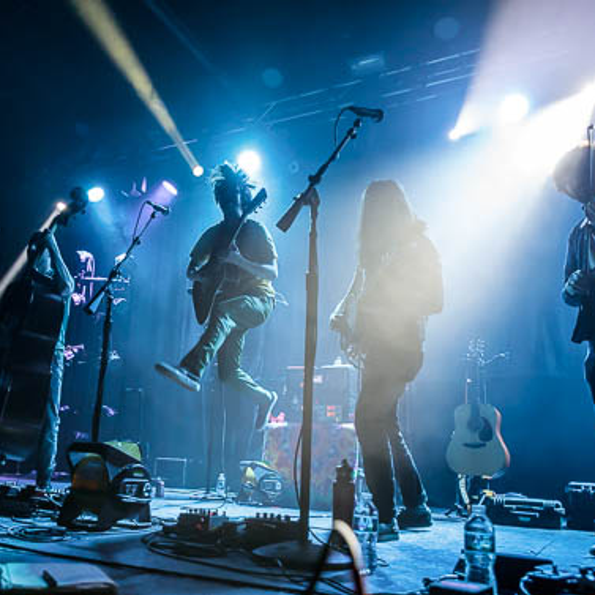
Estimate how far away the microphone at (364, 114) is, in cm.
270.8
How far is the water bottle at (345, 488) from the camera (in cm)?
272.5
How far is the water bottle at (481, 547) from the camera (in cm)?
215.4
